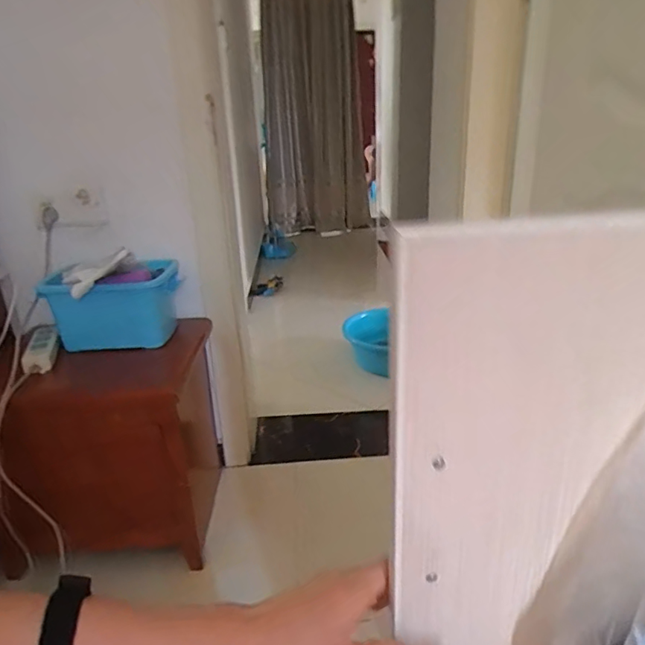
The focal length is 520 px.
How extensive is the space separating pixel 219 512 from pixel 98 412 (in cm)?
56.4

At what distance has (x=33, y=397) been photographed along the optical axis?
1.02 meters

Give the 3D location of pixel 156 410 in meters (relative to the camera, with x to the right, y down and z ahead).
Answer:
(-0.339, 0.178, 1.053)

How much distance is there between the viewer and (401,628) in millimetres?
376

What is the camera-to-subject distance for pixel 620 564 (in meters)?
0.33

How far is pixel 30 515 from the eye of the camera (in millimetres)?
1059

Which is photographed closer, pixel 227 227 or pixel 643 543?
pixel 643 543

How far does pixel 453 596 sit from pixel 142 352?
96.2 cm

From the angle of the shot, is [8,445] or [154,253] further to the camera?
[154,253]

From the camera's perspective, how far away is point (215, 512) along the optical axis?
1453 millimetres

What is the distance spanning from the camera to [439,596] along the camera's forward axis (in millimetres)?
368

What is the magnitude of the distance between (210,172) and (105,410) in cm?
65.6

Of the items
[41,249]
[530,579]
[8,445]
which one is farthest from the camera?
[41,249]

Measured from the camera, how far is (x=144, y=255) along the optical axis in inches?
54.22

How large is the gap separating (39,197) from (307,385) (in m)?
1.40

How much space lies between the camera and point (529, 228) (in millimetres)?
275

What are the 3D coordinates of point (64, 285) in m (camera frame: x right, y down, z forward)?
(-0.552, -0.079, 1.106)

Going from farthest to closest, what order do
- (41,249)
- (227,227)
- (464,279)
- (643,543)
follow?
(227,227) → (41,249) → (643,543) → (464,279)

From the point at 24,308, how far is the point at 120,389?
12.46 inches

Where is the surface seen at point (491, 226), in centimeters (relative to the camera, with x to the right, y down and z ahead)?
(8.9, -5.1, 27.1)

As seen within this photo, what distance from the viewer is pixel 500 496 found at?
1.124 feet

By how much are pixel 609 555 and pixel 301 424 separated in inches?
56.80
